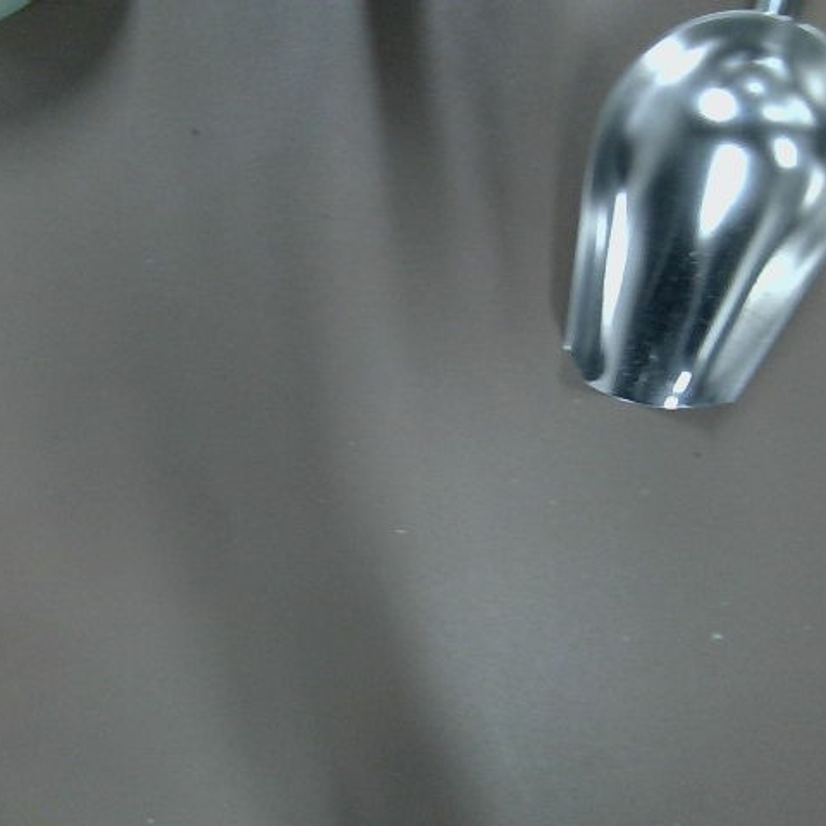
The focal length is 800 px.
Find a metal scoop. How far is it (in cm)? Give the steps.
Position in the image: (730, 159)
Endpoints: (597, 138), (819, 266)
Size in the image = √((819 − 597)² + (266 − 138)²) = 256 px
Physical size ≈ 9.9 cm
Depth = focal length × physical size / size in the image = 800 × 9.9 / 256 = 30.9 cm
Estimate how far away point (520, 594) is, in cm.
34.6
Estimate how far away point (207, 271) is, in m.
0.340
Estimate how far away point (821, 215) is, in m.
0.299
